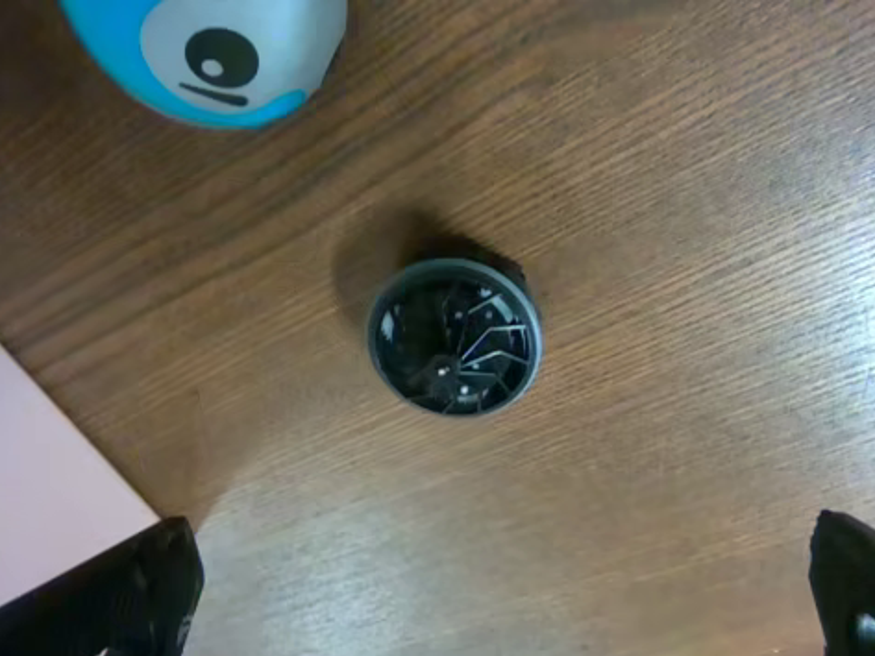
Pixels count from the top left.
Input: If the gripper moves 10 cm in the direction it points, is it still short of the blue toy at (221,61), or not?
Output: No.
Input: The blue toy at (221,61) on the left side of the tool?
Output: Yes.
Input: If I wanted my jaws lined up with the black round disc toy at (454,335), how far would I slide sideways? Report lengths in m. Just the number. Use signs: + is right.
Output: -0.010
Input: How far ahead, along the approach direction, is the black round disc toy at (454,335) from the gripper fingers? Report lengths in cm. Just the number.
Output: 8.5
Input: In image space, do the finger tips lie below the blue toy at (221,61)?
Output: Yes.
